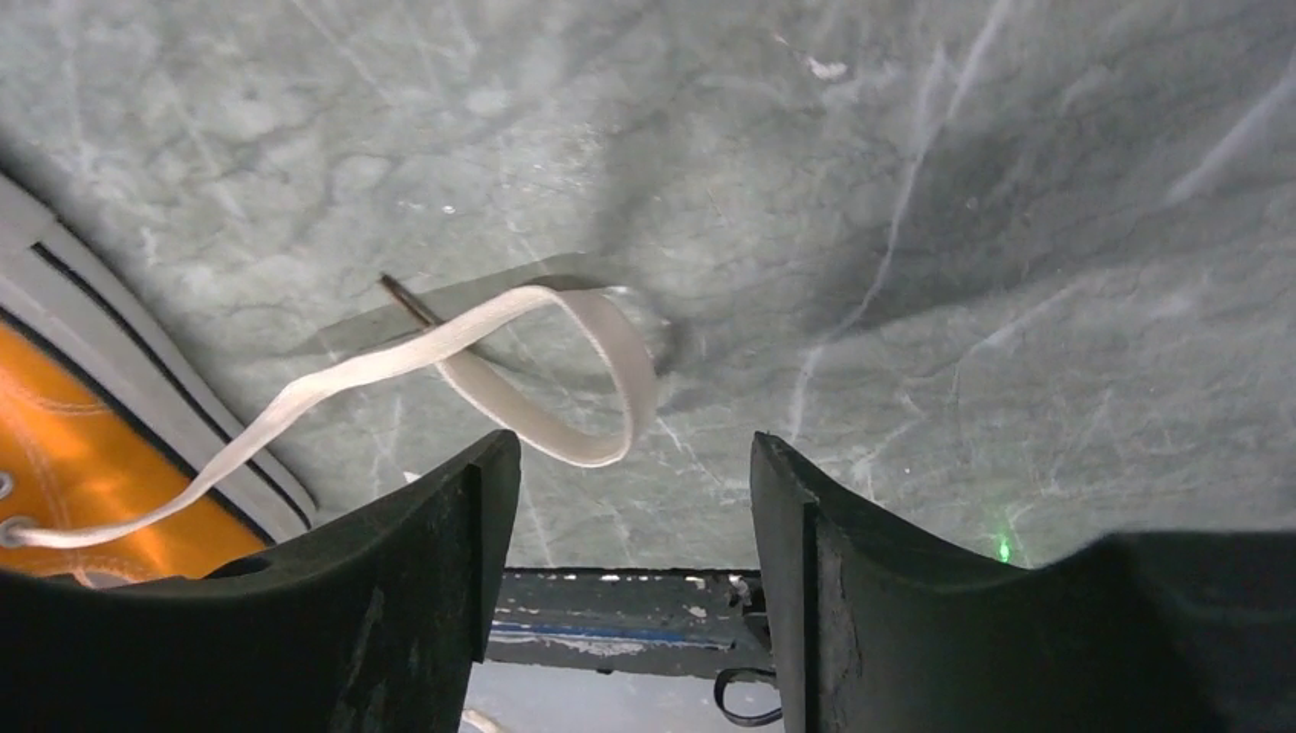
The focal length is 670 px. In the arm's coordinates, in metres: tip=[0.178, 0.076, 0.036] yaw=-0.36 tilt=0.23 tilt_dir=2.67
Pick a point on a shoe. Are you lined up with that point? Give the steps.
Shoe: at (115, 419)
Where the gripper would land: (665, 346)
Gap right in the picture ≈ -0.168 m
Gap up in the picture ≈ -0.037 m
Picture right, in the arm's axes = (cos(yaw), sin(yaw)) = (cos(-0.36), sin(-0.36)) = (0.936, -0.352)
Picture up, in the arm's axes = (-sin(yaw), cos(yaw)) = (0.352, 0.936)
Move = gap right · picture right + gap up · picture up = -0.168 · (0.936, -0.352) + (-0.037) · (0.352, 0.936) = (-0.170, 0.025) m
New position = tip + move = (0.178, 0.076) + (-0.170, 0.025) = (0.008, 0.101) m
Distance to move = √((-0.170)² + 0.025²) = 0.172 m
Lined up (within 0.02 m)? 0.172 ≥ 0.02, so no
